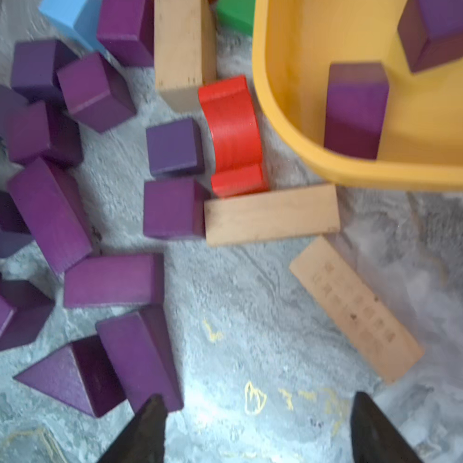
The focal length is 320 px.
Input: Say someone nudges the long purple brick near 108,279 straight toward the middle of the picture. Would it slide right or left?
Output: right
Input: To tow the long purple brick near 108,279 further from the centre of the photo, which side of it should the rope be tied to, right or left?
Output: left
